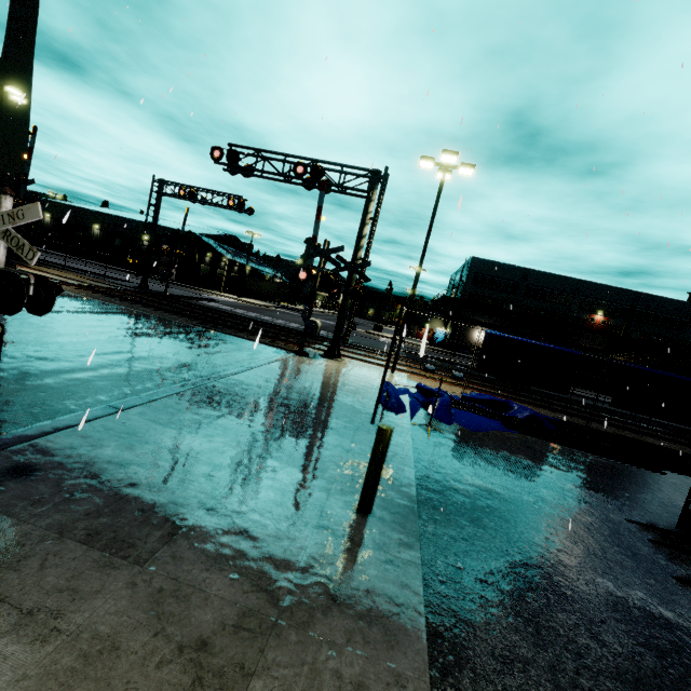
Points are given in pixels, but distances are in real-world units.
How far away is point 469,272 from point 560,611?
55.6m

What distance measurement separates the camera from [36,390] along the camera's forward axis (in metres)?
6.40

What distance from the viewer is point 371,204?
1580cm

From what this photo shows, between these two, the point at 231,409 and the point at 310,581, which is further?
the point at 231,409

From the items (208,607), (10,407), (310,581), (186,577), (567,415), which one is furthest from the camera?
(567,415)

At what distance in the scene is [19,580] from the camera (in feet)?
8.59

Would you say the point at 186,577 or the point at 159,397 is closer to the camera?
the point at 186,577

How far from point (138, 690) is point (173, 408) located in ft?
15.7

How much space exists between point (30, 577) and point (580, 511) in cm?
810

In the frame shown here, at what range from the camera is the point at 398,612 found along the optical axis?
3154mm

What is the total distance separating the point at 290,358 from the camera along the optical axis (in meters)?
14.0

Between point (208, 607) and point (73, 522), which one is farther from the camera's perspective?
point (73, 522)

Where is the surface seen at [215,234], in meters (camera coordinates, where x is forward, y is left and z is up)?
(57.94, 21.82, 18.56)

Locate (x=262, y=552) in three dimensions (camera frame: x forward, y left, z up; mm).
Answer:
(3477, 831, -2081)

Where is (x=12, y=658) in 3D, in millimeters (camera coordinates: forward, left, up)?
(2137, 2060, -1933)

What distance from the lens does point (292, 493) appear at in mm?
4609

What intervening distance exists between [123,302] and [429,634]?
21.5 m

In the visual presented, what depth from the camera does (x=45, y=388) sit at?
659 cm

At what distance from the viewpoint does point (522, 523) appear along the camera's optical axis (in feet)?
18.5

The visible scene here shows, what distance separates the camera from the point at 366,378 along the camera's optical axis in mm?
13812

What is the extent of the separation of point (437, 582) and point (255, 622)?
2119mm

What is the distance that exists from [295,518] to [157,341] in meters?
10.7

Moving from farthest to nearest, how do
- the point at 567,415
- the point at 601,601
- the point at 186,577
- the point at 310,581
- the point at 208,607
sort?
the point at 567,415, the point at 601,601, the point at 310,581, the point at 186,577, the point at 208,607
